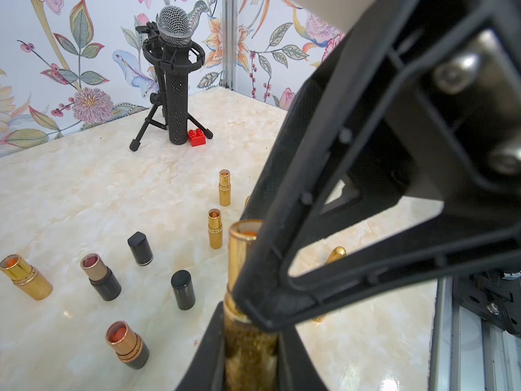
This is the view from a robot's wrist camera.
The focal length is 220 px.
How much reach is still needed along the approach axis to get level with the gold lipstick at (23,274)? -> 10.0 centimeters.
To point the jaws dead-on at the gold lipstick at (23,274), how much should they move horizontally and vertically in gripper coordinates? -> Left: 23.2 centimeters, down: 8.4 centimeters.
